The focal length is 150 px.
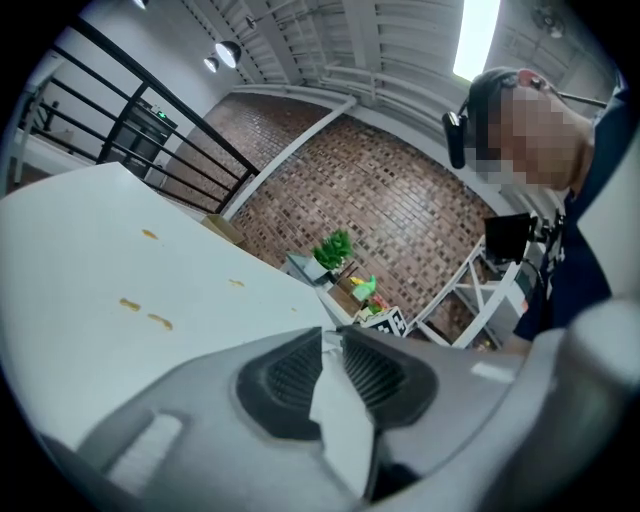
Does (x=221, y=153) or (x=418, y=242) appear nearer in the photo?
(x=418, y=242)

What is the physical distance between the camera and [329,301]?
703mm

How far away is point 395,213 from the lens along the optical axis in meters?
1.244

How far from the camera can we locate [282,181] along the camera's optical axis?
1.592m

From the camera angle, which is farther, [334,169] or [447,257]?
[334,169]

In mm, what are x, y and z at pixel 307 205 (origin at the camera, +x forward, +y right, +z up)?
(1463, -180, 482)

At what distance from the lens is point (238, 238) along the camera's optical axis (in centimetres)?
146.6

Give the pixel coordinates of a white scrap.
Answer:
(340,421)

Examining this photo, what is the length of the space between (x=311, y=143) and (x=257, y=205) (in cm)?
99.8

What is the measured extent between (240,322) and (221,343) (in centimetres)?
5.9

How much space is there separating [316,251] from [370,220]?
777mm

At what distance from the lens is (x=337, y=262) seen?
0.719 metres

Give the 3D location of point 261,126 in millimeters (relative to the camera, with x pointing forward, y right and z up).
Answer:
(1937, -1057, 2101)

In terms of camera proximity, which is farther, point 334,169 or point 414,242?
point 334,169

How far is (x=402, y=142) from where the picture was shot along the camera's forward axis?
1.312 meters

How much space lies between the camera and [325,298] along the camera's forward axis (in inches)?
27.62

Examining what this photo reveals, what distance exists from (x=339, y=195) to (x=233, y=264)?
126.5 centimetres

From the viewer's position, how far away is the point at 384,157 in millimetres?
1339
